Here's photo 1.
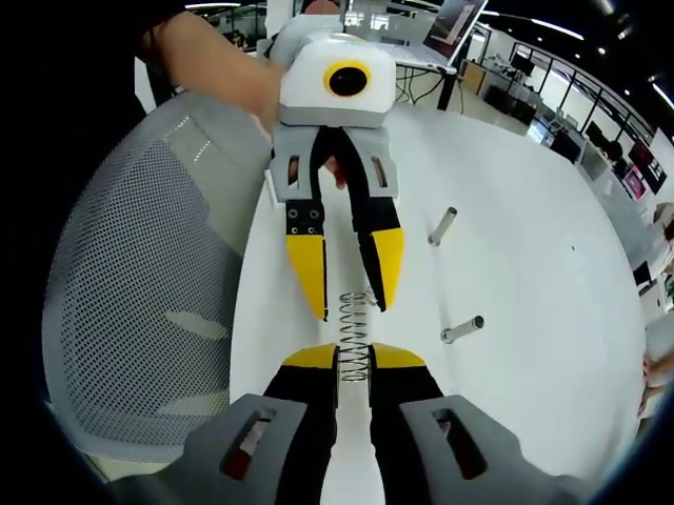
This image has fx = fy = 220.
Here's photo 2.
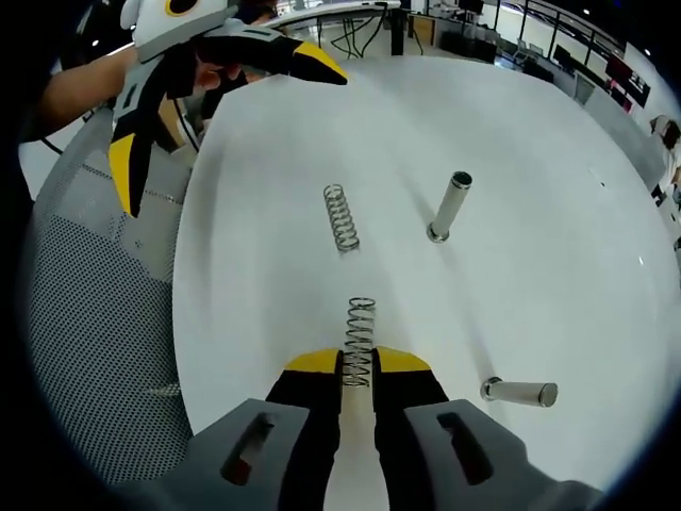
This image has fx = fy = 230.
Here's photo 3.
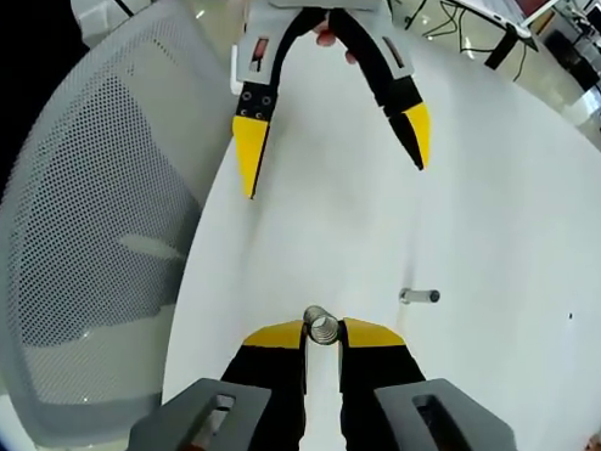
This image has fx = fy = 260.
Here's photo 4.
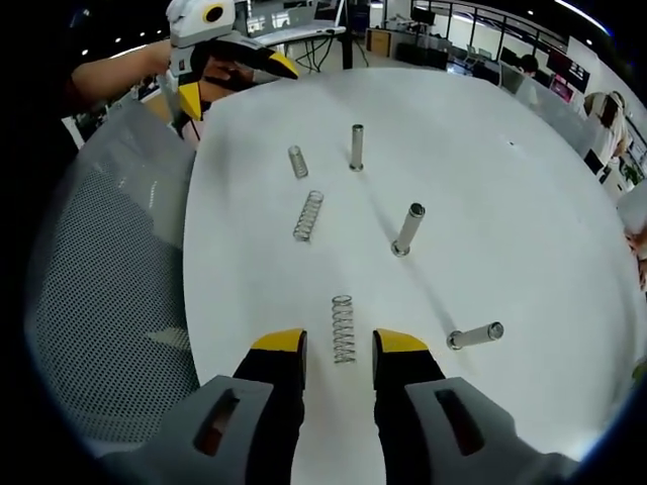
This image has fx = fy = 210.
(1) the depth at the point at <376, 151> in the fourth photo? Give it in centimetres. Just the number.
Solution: 26.1
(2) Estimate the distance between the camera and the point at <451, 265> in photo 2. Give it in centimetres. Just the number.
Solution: 14.1
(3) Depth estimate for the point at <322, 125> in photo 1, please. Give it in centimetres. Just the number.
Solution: 13.7
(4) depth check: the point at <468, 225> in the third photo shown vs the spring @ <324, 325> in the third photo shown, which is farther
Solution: point at <468, 225> in the third photo shown
